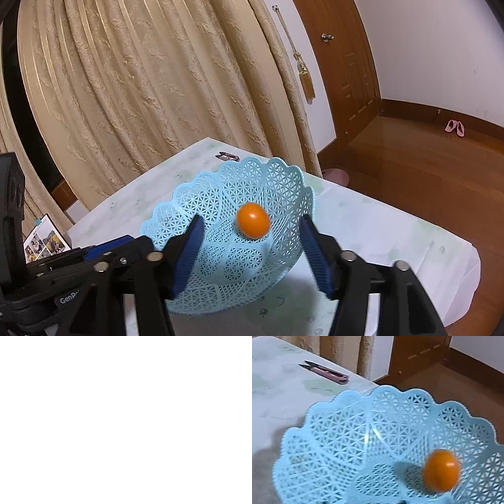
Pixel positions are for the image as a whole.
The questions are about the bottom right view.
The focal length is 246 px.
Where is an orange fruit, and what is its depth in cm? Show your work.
Position in the image: (441, 470)
Edges: (439, 493), (445, 449)
Apparent size = sqrt((445 - 439)**2 + (493 - 449)**2) = 44 px
Real size ~ 4.1 cm
Depth = focal length * real size / apparent size = 246 * 4.1 / 44 = 22.9 cm
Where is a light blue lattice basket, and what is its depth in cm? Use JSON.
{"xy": [327, 438], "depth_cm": 23.1}
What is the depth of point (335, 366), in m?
0.403
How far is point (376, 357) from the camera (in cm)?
139.8
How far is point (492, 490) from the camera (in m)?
0.210
